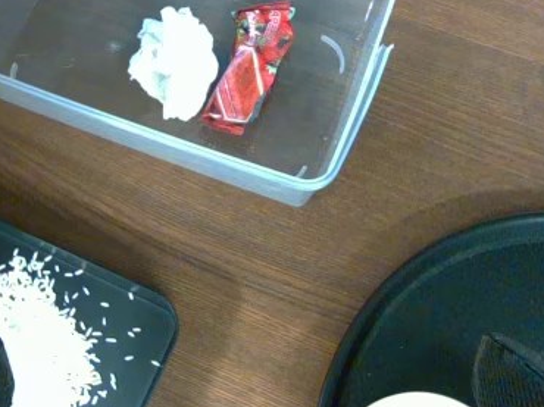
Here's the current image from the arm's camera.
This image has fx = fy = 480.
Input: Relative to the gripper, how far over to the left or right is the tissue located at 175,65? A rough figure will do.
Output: It comes to 5 cm to the left.
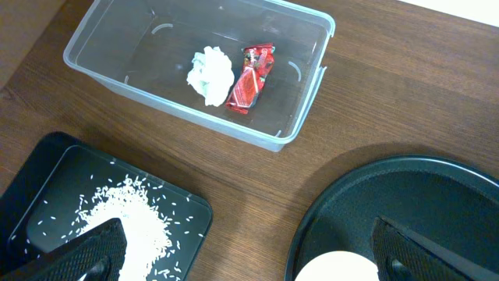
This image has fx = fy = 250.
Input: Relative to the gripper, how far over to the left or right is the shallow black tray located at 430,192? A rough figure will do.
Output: It comes to 25 cm to the right.
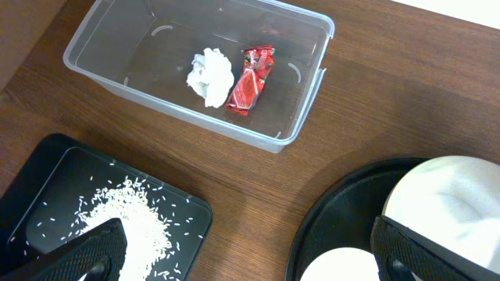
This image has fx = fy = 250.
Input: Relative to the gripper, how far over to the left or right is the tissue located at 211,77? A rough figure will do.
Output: It comes to 6 cm to the left.
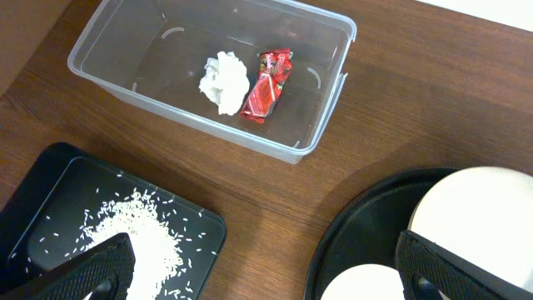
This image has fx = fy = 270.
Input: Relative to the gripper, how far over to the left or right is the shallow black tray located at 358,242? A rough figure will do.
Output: It comes to 12 cm to the right.
